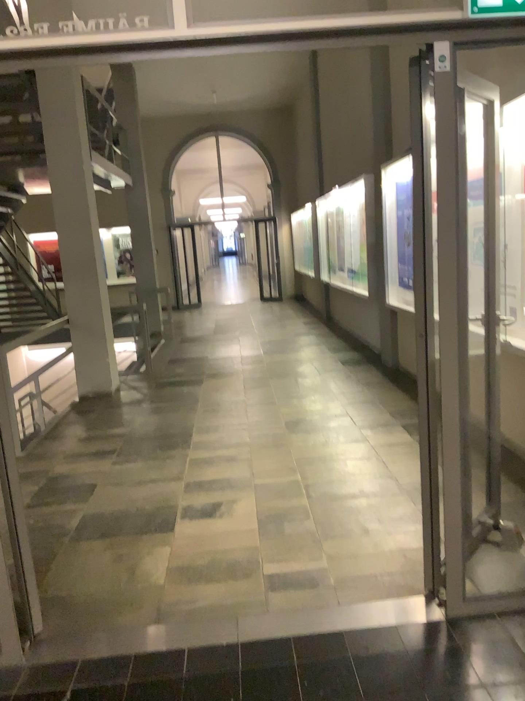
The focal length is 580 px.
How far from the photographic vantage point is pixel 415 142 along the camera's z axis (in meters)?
2.13

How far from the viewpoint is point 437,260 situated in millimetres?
2123

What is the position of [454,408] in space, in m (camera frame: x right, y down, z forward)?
(0.73, 0.25, 2.22)

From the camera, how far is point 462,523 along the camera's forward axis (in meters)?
2.25

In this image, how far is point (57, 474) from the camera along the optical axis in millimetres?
4066

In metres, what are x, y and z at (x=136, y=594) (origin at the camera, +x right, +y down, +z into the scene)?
(-0.55, 1.11, 2.57)

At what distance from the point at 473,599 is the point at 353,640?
0.52 m

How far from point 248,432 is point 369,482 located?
1.23 metres

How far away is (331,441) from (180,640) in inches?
88.0

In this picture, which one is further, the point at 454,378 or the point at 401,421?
the point at 401,421

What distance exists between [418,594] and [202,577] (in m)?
0.95

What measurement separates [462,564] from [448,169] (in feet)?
4.89

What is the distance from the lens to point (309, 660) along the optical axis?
2.08 m

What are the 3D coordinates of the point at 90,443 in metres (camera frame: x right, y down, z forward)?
(-1.34, 0.79, 4.57)

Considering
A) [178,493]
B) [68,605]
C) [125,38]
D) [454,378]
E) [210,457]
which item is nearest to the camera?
[125,38]

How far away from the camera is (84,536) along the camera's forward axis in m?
3.16

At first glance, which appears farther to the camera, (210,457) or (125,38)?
(210,457)

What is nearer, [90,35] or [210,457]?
[90,35]

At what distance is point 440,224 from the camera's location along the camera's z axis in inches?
81.4

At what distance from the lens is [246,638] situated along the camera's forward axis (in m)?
2.23

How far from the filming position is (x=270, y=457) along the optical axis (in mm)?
4070

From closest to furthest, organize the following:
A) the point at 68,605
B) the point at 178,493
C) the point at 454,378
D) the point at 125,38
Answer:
1. the point at 125,38
2. the point at 454,378
3. the point at 68,605
4. the point at 178,493

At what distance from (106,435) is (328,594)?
272 cm
